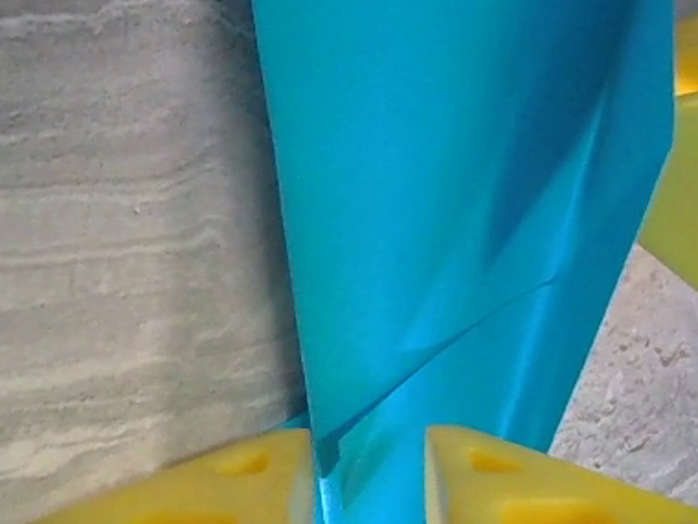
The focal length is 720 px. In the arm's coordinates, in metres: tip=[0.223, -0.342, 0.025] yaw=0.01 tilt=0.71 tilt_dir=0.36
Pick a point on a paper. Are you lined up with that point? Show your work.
Paper: pixel (474, 83)
Going straight down, the gripper lands at: (323, 436)
Offset right in the picture ≈ 0.025 m
Offset up in the picture ≈ 0.048 m
Picture right, in the arm's axes = (cos(yaw), sin(yaw)) = (cos(0.01), sin(0.01)) = (1.000, 0.010)
Picture up, in the arm's axes = (-sin(yaw), cos(yaw)) = (-0.010, 1.000)
Move = offset right × picture right + offset up × picture up = 0.025 × (1.000, 0.010) + 0.048 × (-0.010, 1.000) = (0.025, 0.048) m
Goal = tip + move = (0.223, -0.342) + (0.025, 0.048) = (0.248, -0.294) m
Distance to move = √(0.025² + 0.048²) = 0.054 m
Lined up (within 0.02 m)? 0.054 ≥ 0.02, so no
